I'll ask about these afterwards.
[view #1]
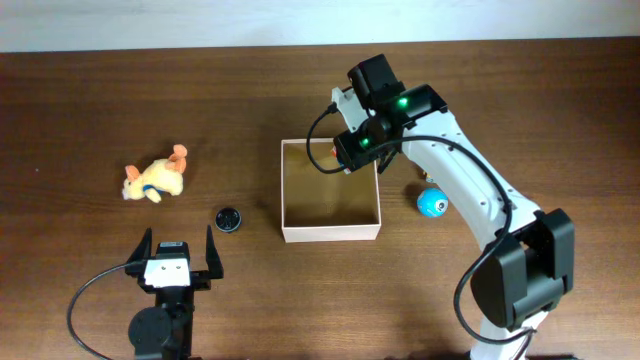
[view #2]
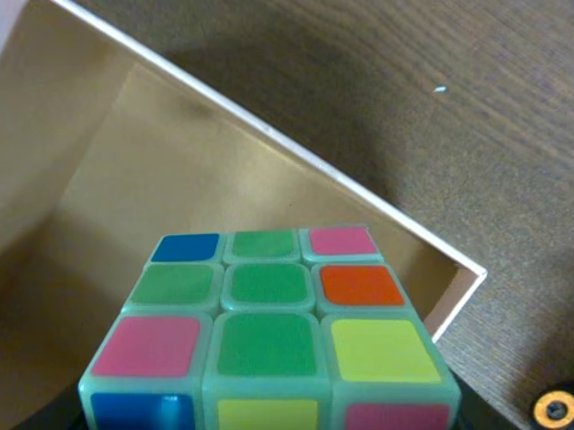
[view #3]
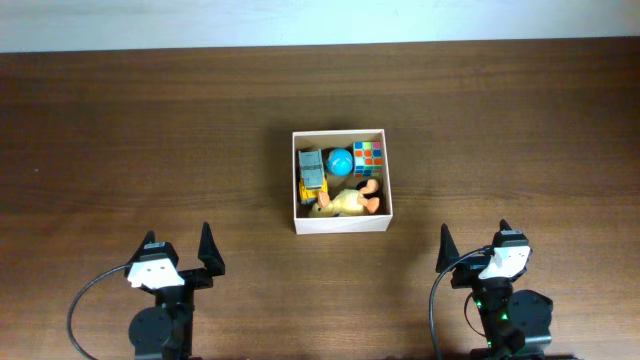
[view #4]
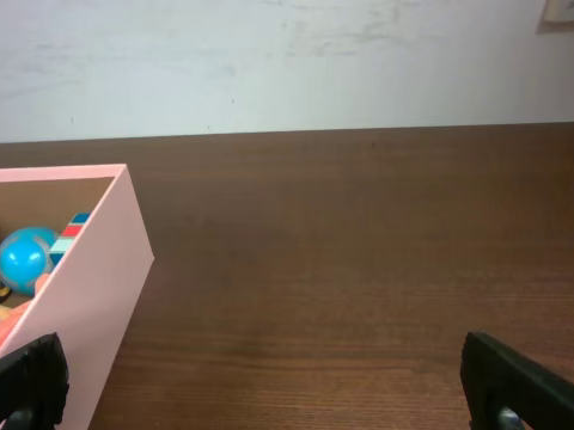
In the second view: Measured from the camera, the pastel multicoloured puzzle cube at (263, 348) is six centimetres away.
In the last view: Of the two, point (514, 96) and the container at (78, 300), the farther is point (514, 96).
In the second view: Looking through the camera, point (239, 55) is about twenty-two centimetres away.
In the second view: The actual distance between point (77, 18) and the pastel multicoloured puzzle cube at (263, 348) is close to sixteen centimetres.
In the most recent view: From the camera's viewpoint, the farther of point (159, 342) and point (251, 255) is point (251, 255).
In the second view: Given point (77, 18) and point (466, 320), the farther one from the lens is point (466, 320).
